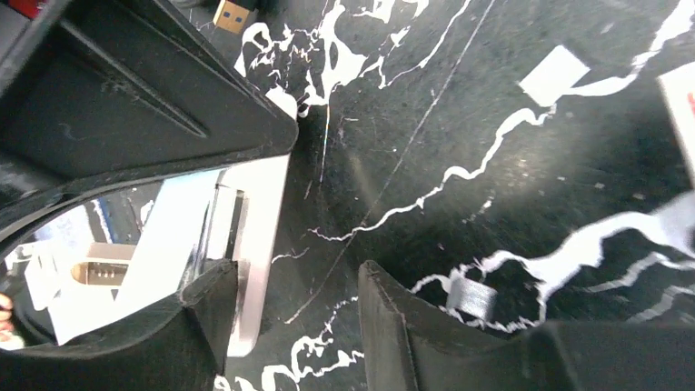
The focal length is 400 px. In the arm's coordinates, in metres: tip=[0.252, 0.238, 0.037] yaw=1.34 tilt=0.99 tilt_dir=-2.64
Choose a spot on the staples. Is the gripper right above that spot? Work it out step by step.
Staples: at (473, 295)
Spot straight below the gripper: (338, 255)
Gap right in the picture ≈ 0.058 m
Gap up in the picture ≈ -0.002 m
Picture right, in the arm's axes = (cos(yaw), sin(yaw)) = (cos(1.34), sin(1.34)) = (0.229, 0.973)
Picture up, in the arm's axes = (-sin(yaw), cos(yaw)) = (-0.973, 0.229)
Move = gap right × picture right + gap up × picture up = 0.058 × (0.229, 0.973) + (-0.002) × (-0.973, 0.229) = (0.015, 0.056) m
Target = tip + move = (0.252, 0.238) + (0.015, 0.056) = (0.267, 0.294) m
Length of the move = √(0.015² + 0.056²) = 0.058 m
Lined up (within 0.02 m)? 0.058 ≥ 0.02, so no
